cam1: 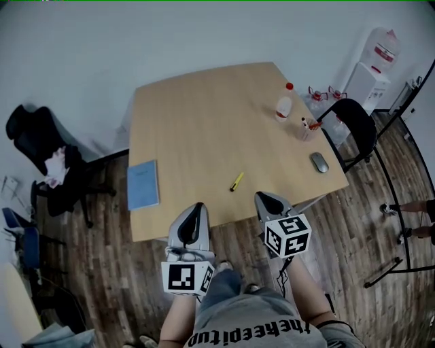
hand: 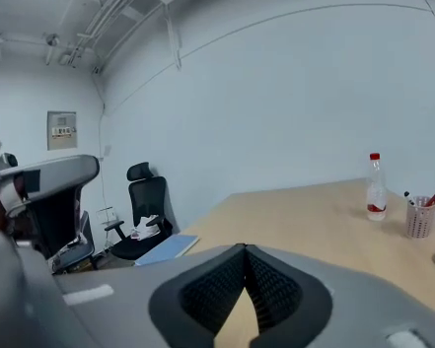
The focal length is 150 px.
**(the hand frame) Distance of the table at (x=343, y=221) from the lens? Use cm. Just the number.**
38.1

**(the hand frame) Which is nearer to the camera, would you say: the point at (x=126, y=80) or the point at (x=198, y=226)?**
point at (x=198, y=226)

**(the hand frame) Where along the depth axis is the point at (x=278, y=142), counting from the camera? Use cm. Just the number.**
94.0

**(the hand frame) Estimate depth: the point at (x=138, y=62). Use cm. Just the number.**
151.6

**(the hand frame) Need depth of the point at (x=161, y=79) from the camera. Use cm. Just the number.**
136.2

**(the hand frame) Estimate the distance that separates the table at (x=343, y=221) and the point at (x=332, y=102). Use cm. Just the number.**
76.7

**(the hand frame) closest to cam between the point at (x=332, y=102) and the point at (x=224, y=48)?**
point at (x=332, y=102)

